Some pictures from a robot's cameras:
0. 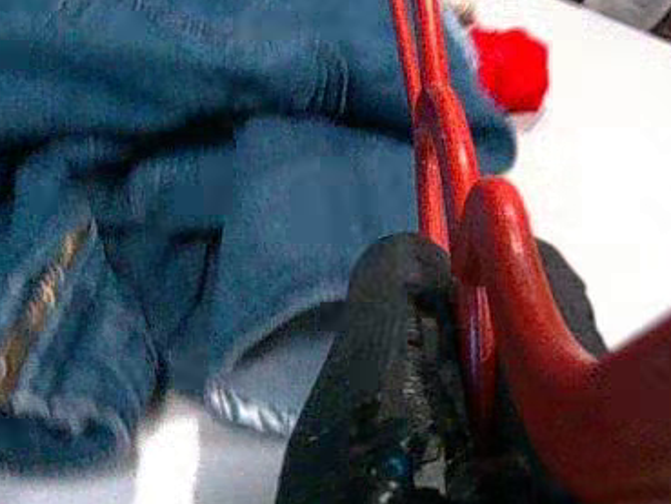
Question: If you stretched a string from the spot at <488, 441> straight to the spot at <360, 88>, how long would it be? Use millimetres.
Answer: 237 mm.

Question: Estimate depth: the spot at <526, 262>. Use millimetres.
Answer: 65 mm.

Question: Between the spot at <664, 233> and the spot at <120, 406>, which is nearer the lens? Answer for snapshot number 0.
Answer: The spot at <120, 406>.

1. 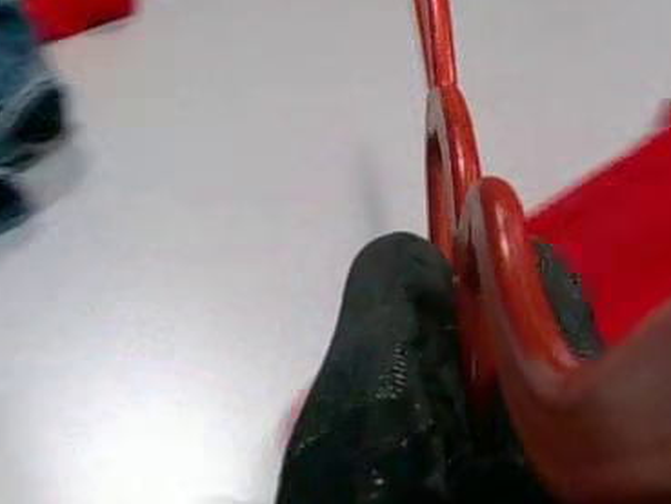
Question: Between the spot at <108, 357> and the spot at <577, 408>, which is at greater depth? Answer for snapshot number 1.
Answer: The spot at <108, 357>.

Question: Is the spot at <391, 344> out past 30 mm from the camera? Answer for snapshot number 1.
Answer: Yes.

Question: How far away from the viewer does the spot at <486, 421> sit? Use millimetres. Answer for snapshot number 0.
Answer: 66 mm.

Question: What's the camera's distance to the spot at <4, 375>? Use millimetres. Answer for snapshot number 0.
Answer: 207 mm.

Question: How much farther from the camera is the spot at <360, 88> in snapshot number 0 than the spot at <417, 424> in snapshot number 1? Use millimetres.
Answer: 222 mm.

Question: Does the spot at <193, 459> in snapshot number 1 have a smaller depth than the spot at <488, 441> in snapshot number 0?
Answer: No.

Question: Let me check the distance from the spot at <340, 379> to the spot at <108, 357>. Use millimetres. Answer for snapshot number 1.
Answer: 247 mm.

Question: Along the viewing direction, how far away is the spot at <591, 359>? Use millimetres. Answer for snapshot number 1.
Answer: 67 mm.

